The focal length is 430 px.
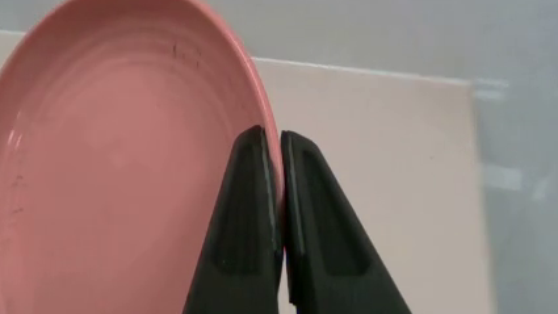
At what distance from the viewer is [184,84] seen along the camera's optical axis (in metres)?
0.150

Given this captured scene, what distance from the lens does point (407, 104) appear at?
73.0 centimetres

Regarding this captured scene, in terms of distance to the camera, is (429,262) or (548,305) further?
(548,305)

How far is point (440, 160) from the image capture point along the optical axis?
2.103ft

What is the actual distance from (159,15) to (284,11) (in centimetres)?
64.5

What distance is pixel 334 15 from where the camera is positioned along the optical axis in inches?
29.06

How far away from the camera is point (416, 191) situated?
597mm

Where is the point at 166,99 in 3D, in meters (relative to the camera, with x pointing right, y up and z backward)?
(-0.041, 0.021, -0.154)

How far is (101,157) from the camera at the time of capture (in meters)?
0.166

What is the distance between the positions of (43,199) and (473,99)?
722 millimetres

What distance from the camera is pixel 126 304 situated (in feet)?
0.494

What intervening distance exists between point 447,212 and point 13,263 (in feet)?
1.671

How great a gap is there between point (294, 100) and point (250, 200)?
2.158 feet

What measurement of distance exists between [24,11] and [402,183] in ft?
2.940

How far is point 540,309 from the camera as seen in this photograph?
1.024 m

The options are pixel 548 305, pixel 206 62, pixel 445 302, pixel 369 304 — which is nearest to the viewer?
pixel 369 304

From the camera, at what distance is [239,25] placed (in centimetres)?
79.6

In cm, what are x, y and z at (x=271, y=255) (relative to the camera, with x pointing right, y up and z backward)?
(-0.2, -1.9, -8.5)

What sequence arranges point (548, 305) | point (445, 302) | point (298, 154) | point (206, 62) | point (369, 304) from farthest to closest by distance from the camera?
point (548, 305)
point (445, 302)
point (206, 62)
point (298, 154)
point (369, 304)

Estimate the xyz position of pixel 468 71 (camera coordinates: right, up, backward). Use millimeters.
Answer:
(308, 141, -733)

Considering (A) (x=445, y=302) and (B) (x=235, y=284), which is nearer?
(B) (x=235, y=284)

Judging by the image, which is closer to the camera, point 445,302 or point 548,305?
point 445,302

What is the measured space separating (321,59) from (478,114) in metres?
0.285
